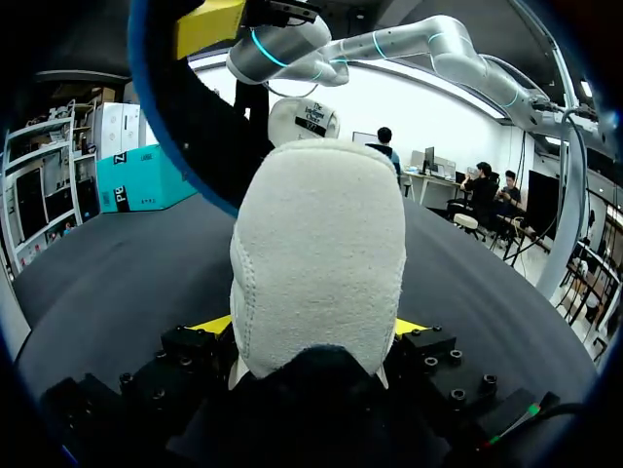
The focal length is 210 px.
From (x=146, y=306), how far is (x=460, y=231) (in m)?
0.54

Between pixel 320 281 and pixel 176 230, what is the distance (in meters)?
0.32

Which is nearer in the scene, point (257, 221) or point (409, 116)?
point (257, 221)

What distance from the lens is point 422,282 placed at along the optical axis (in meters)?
0.20

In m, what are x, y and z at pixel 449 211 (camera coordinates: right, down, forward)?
(1.949, -0.388, 2.378)

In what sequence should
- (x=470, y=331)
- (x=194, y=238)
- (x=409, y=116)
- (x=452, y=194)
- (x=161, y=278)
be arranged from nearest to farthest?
(x=470, y=331) → (x=161, y=278) → (x=194, y=238) → (x=409, y=116) → (x=452, y=194)

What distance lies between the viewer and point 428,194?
9.911 ft

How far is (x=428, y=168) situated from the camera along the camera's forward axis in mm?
2890

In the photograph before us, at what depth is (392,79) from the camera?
252.9 cm

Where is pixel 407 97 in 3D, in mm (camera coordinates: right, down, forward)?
(1700, -2466, 2650)

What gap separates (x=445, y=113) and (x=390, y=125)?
1296 millimetres

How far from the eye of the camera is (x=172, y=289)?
163mm

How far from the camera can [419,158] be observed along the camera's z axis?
3054 millimetres

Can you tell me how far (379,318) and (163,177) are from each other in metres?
0.50

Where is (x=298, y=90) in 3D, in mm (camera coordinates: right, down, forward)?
(-178, -2340, 2626)

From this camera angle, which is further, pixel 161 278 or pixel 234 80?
pixel 234 80

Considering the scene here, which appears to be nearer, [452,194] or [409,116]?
[409,116]

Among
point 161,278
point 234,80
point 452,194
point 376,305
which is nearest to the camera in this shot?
point 376,305

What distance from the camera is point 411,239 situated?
0.31 meters

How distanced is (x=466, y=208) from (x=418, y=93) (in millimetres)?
2185

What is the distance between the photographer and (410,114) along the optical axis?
9.125 ft

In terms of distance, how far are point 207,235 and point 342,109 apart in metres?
3.31

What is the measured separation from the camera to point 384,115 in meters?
2.82
